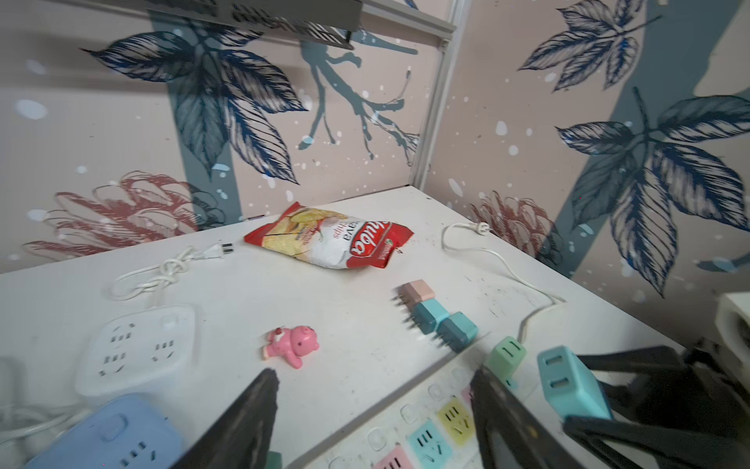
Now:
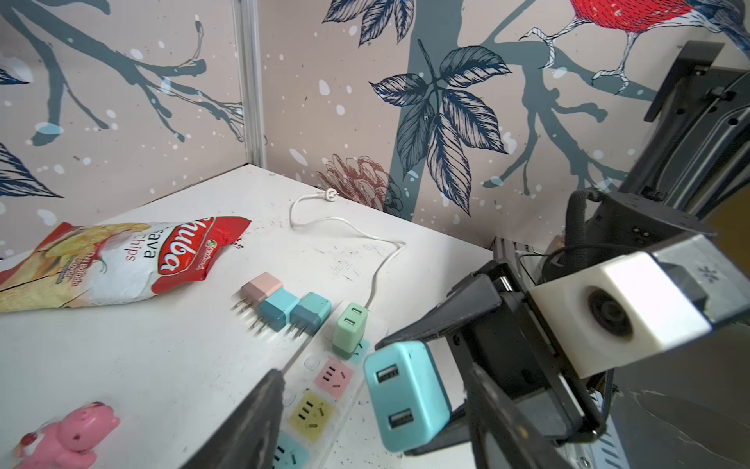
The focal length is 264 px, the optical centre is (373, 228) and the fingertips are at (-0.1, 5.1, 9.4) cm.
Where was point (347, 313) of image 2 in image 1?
[504, 344]
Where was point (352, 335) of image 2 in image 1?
[509, 366]
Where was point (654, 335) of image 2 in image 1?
out of view
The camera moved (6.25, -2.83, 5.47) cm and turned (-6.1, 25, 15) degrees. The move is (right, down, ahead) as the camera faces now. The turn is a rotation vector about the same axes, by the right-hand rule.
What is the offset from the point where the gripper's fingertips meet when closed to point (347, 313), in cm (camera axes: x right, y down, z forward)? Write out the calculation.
Match in image 1: (504, 344)
Lens distortion: small
Corrected for the turn = (504, 344) rotated by (6.1, -25, -15) degrees = (396, 282)
Parallax in x = 396 - 347 = 49 px
Pixels from centre = 396 - 373 = 23 px
Depth = (focal length * move right - pixels from centre * move ahead) / parallax = (264 * 6.25 - 23 * 5.47) / 49 = (1650 - 125.81) / 49 = 1524.19 / 49 = 31.1 cm
Right of the camera ≈ -3.1 cm
Down from the camera ≈ 9.3 cm
From the fingertips = (right, down, depth) - fingertips = (-3.1, 9.3, 31.1) - (-0.1, 5.1, 9.4) = (-3.0, 4.2, 21.7) cm
Is that point where the fingertips would close? no
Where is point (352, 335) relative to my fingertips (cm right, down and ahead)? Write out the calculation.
Match in image 1: (509, 366)
Lens distortion: small
Corrected for the turn = (509, 366) rotated by (6.1, -25, -15) degrees = (404, 298)
Parallax in x = 404 - 352 = 52 px
Pixels from centre = 404 - 373 = 31 px
Depth = (focal length * move right - pixels from centre * move ahead) / parallax = (264 * 6.25 - 31 * 5.47) / 52 = (1650 - 169.57) / 52 = 1480.43 / 52 = 28.5 cm
Right of the camera ≈ -2.3 cm
Down from the camera ≈ 10.8 cm
From the fingertips = (right, down, depth) - fingertips = (-2.3, 10.8, 28.5) - (-0.1, 5.1, 9.4) = (-2.2, 5.7, 19.1) cm
Is that point where the fingertips would close? no
